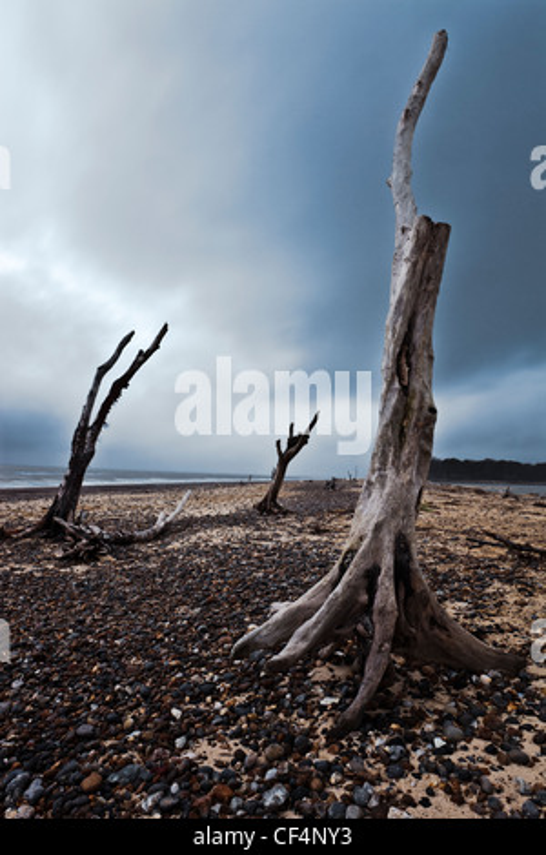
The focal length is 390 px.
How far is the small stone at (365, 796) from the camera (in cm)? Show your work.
Endpoints: (365, 782), (365, 808)
True size ≈ 17.4 cm
Size in the image = 808 - 782 = 26 px
Distance = focal length * true size / size in the image = 390 * 17.4 / 26 = 261.0 cm
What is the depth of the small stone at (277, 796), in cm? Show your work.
Endpoints: (262, 796), (288, 796)
True size ≈ 17.9 cm
Size in the image = 288 - 262 = 26 px
Distance = focal length * true size / size in the image = 390 * 17.9 / 26 = 268.5 cm
